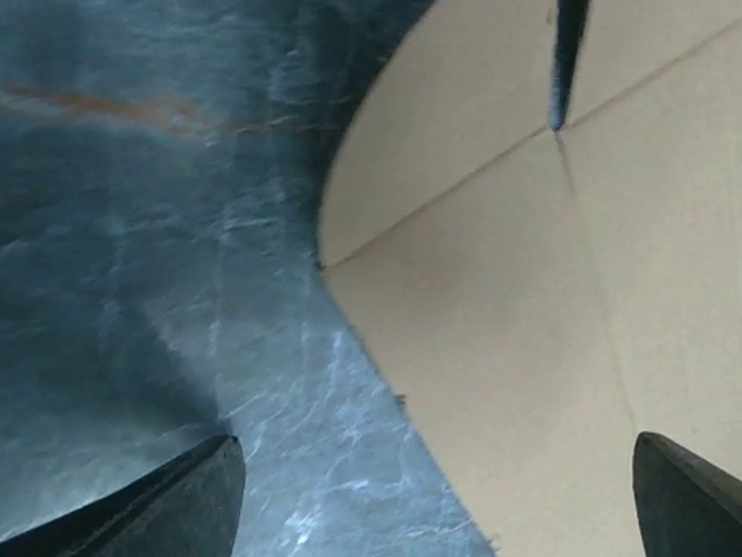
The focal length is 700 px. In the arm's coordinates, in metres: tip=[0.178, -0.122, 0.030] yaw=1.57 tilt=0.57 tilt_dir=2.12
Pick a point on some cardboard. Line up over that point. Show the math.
Cardboard: pixel (736, 268)
Spot straight below the gripper: (387, 387)
Gap right in the picture ≈ 0.114 m
Gap up in the picture ≈ 0.003 m
Picture right, in the arm's axes = (cos(yaw), sin(yaw)) = (cos(1.57), sin(1.57)) = (0.001, 1.000)
Picture up, in the arm's axes = (-sin(yaw), cos(yaw)) = (-1.000, 0.001)
Move = gap right × picture right + gap up × picture up = 0.114 × (0.001, 1.000) + 0.003 × (-1.000, 0.001) = (-0.003, 0.114) m
Target = tip + move = (0.178, -0.122) + (-0.003, 0.114) = (0.175, -0.008) m
Length of the move = √((-0.003)² + 0.114²) = 0.114 m
Already lined up (within 0.02 m)? 0.114 ≥ 0.02, so no
